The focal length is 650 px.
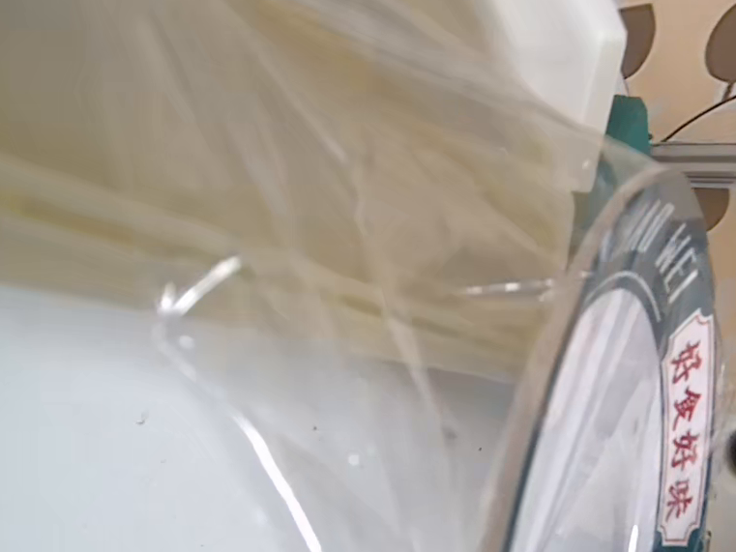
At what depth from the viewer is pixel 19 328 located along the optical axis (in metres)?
0.185

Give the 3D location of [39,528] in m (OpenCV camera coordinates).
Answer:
(-0.094, 0.070, 0.190)

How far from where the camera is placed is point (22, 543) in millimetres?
186

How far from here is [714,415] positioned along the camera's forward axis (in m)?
0.211

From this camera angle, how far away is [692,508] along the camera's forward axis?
20.9cm

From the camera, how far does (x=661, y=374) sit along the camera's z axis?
18.3cm

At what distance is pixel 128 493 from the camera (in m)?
0.214

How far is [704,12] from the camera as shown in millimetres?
577

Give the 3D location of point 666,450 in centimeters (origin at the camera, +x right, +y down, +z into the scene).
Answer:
(9.6, 5.2, 19.3)

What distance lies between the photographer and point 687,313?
0.190 m

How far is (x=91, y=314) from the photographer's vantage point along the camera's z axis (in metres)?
0.202

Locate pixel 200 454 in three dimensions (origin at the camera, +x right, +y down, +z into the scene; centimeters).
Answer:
(-6.0, 6.2, 23.7)
